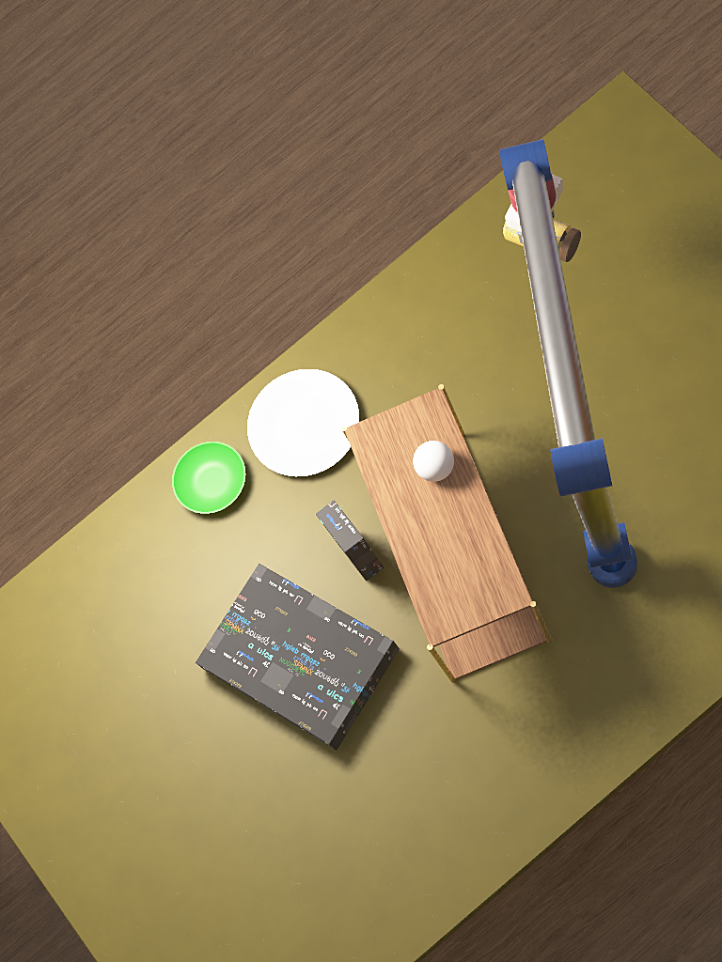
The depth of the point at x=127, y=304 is 4.4 meters.
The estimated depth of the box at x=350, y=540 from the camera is 3.0 meters.
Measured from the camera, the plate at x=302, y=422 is 3.3 meters away.
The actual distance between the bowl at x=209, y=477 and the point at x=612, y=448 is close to 0.7 meters.
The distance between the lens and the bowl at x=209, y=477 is 3.3 meters.
